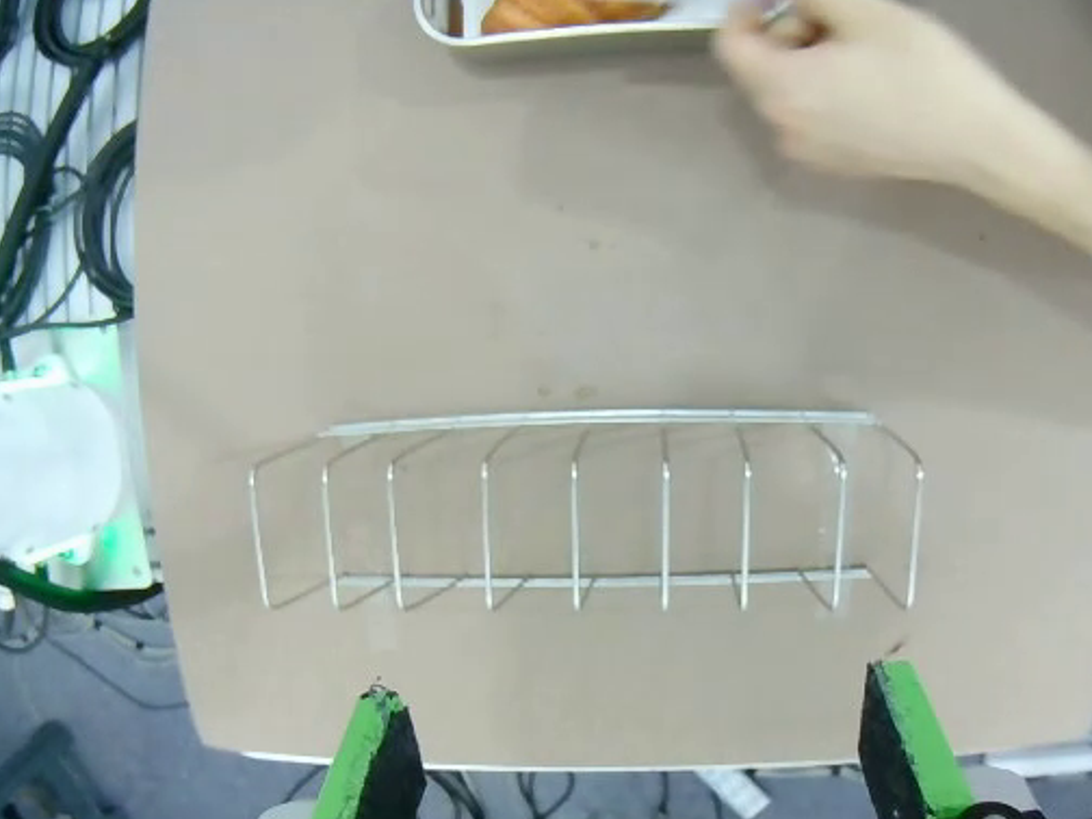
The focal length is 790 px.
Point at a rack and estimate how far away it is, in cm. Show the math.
Position in the image: (737, 445)
Endpoints: (585, 606), (586, 411)
Apparent span = sqrt((586 - 585)^2 + (606 - 411)^2) = 195 px
Actual span ≈ 10.7 cm
Distance = focal length * actual span / apparent span = 790 * 10.7 / 195 = 43.3 cm
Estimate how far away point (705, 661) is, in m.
0.439
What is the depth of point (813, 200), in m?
0.384
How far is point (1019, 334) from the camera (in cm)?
39.6
